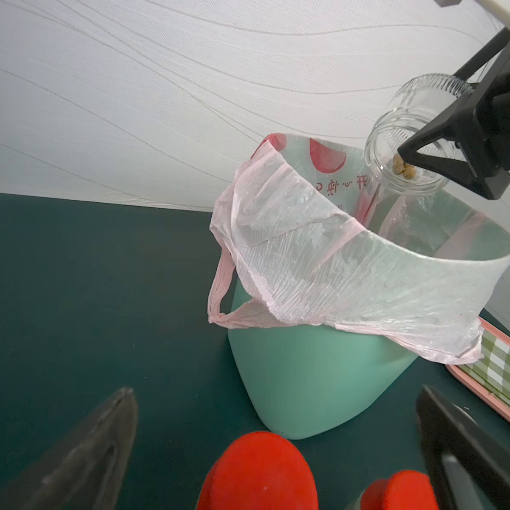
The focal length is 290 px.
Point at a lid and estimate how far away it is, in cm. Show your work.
Position in the image: (261, 475)
Edge pixels: (210, 470), (310, 470)
Size in the image = 310 - 210 = 100 px
True size ≈ 6.1 cm
Distance from the camera = focal length × true size / size in the image = 290 × 6.1 / 100 = 17.7 cm
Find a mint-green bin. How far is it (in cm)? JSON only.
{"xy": [315, 372], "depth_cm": 24.8}
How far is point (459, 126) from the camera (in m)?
0.155
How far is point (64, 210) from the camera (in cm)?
50.5
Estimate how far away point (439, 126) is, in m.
0.176
